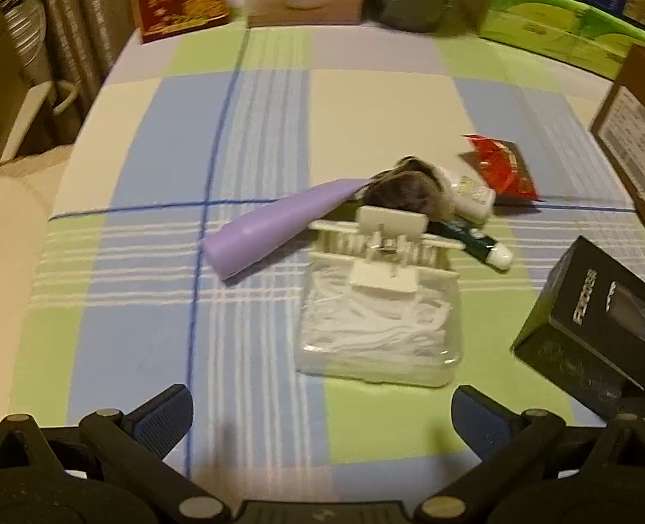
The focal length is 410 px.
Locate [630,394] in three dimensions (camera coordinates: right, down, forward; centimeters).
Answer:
(17.2, 7.0, 17.5)

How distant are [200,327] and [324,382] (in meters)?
0.077

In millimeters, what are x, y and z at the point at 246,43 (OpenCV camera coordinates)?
(-81, -239, 401)

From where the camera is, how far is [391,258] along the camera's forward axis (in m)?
0.214

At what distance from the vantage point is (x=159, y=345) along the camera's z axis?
0.718 ft

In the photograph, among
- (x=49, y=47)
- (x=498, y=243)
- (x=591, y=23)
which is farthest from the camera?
(x=49, y=47)

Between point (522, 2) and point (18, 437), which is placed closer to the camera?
point (18, 437)

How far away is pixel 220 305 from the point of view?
0.236m

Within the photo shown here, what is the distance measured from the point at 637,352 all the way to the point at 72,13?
160.3 centimetres

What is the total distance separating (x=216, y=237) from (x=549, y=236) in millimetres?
237

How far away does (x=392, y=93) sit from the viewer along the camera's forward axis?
35.9 cm

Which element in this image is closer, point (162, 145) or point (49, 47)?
point (162, 145)

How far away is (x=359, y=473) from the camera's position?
0.609ft

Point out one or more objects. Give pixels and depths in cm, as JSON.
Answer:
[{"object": "checked tablecloth", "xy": [153, 168], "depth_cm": 29.4}]

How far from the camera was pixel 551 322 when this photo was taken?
0.192 metres

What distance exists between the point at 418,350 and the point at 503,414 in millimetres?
101

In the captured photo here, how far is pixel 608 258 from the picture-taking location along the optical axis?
0.217 m

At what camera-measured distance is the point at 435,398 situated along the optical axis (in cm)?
20.9
